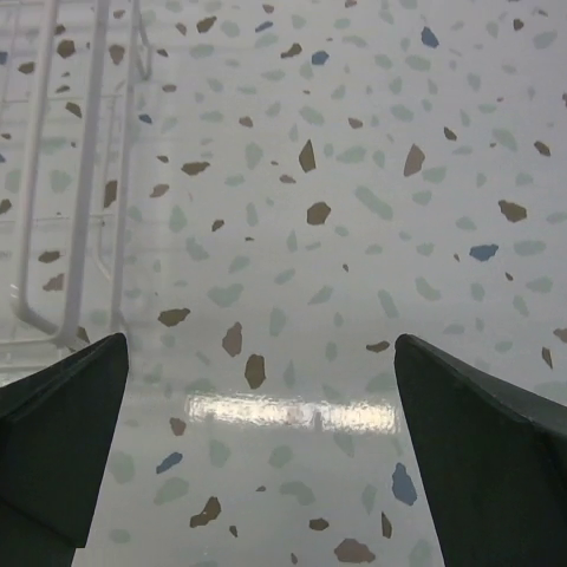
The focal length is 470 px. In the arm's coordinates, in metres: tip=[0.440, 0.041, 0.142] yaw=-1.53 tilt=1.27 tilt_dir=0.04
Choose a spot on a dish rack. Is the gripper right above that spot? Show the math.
Dish rack: at (7, 118)
Spot straight below the gripper: (265, 407)
Error right in the picture ≈ -0.189 m
Error up in the picture ≈ 0.206 m
Picture right, in the arm's axes = (cos(yaw), sin(yaw)) = (cos(-1.53), sin(-1.53)) = (0.041, -0.999)
Picture up, in the arm's axes = (-sin(yaw), cos(yaw)) = (0.999, 0.041)
Move = error right * picture right + error up * picture up = -0.189 * (0.041, -0.999) + 0.206 * (0.999, 0.041) = (0.198, 0.197) m
Target = tip + move = (0.440, 0.041) + (0.198, 0.197) = (0.638, 0.238) m
Length of the move = sqrt(0.198^2 + 0.197^2) = 0.279 m
Lined up (within 0.02 m)? 0.279 >= 0.02, so no
